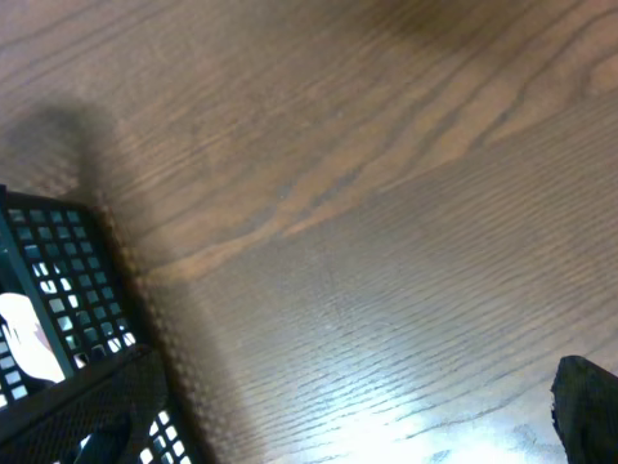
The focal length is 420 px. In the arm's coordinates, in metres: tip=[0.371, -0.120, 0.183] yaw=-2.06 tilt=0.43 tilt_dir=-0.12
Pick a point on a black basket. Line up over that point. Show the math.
Black basket: pixel (28, 249)
Going straight down, the gripper lands at: (402, 274)
Error right in the picture ≈ -0.224 m
Error up in the picture ≈ 0.017 m
Picture right, in the arm's axes = (cos(yaw), sin(yaw)) = (cos(-2.06), sin(-2.06)) = (-0.470, -0.883)
Picture up, in the arm's axes = (-sin(yaw), cos(yaw)) = (0.883, -0.470)
Move = error right × picture right + error up × picture up = -0.224 × (-0.470, -0.883) + 0.017 × (0.883, -0.470) = (0.120, 0.190) m
Target = tip + move = (0.371, -0.120) + (0.120, 0.190) = (0.491, 0.070) m
Length of the move = √(0.120² + 0.190²) = 0.225 m
Lined up before moving (within 0.02 m)? 0.225 ≥ 0.02, so no
